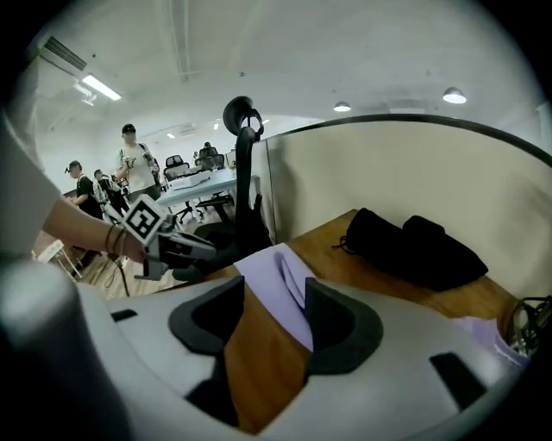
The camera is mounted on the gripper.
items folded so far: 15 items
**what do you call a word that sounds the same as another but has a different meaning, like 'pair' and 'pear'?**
it's called a homophone.

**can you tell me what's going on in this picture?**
a gripper with black jaws is held over a wooden desk with purple cloth and a black fabric item on it, while people stand around in a bright office behind.

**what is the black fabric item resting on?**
it's resting on the wooden desk.

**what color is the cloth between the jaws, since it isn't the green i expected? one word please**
purple.

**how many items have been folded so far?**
15 items have been folded so far.

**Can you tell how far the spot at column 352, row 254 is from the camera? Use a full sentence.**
The depth of the spot at column 352, row 254 is 0.222 m.

